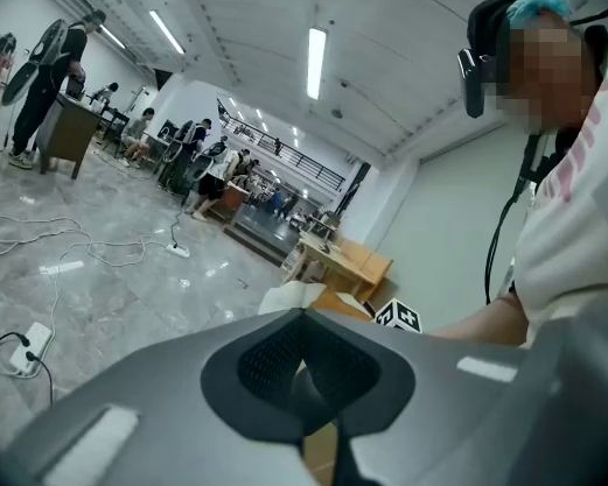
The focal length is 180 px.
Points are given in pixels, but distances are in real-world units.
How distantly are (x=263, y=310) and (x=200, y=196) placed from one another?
2.34 metres

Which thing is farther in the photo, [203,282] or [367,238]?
[367,238]

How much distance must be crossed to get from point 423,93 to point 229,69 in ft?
12.18

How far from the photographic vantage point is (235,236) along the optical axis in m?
2.88

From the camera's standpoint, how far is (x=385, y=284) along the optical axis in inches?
71.41

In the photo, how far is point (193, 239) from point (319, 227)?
2.43 metres

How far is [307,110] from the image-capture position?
3068 millimetres

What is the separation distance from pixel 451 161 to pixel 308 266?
2420 millimetres

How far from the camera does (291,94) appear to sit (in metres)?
2.78

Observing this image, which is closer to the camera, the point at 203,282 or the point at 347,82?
the point at 203,282

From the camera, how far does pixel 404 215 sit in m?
2.14

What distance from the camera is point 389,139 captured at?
8.751 feet

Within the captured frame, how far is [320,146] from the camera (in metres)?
4.63

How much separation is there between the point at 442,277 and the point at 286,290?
4.037 ft

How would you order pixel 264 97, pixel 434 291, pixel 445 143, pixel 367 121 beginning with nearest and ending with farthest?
pixel 434 291 → pixel 445 143 → pixel 367 121 → pixel 264 97

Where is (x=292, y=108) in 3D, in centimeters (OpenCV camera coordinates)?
(-25.0, -290.9, 319.1)

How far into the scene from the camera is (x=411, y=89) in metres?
1.45

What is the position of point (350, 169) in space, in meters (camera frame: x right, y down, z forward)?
(1.369, -2.127, 4.756)

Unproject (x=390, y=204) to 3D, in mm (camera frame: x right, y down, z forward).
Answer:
(1248, -540, 2352)

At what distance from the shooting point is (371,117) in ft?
7.71

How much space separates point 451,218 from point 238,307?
6.559ft

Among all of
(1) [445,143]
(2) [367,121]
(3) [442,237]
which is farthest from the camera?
(2) [367,121]

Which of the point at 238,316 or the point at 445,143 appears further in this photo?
the point at 445,143
